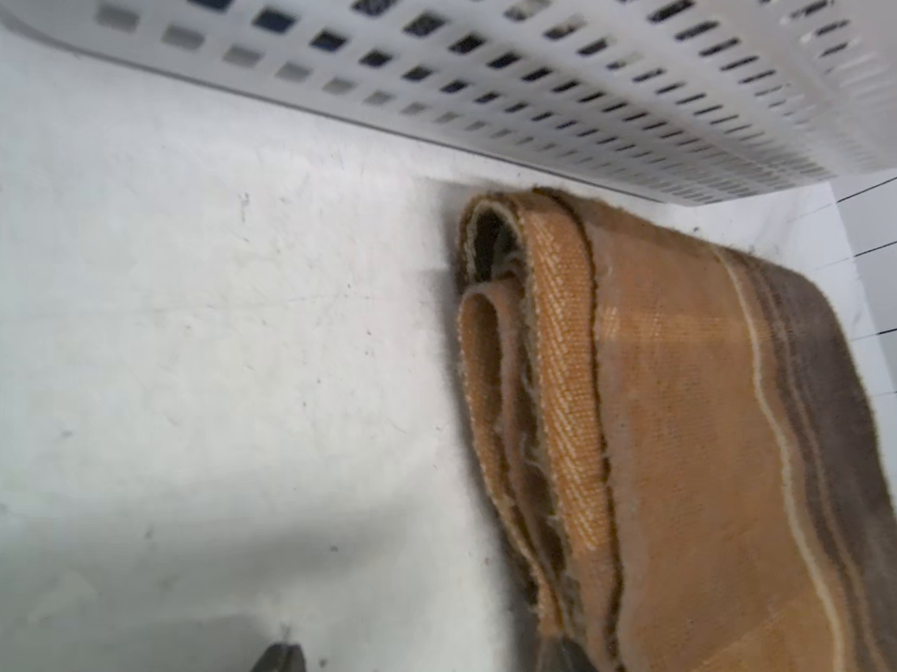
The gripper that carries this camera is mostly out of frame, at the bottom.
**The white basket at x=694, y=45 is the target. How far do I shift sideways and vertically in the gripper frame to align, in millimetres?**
It's 61 millimetres to the right and 92 millimetres up in the gripper's frame.

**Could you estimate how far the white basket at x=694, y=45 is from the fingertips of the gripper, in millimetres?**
That's about 126 millimetres.

